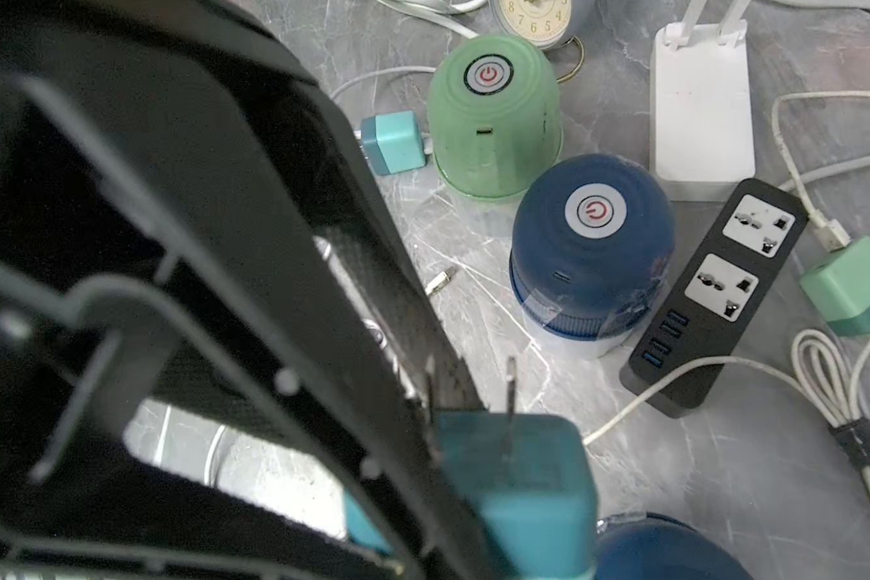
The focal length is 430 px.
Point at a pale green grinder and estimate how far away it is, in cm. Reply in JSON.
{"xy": [495, 103], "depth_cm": 25.3}
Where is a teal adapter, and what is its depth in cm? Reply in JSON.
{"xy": [856, 288], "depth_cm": 26.6}
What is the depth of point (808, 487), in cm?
26.6
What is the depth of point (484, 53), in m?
0.27
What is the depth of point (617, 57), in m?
0.39
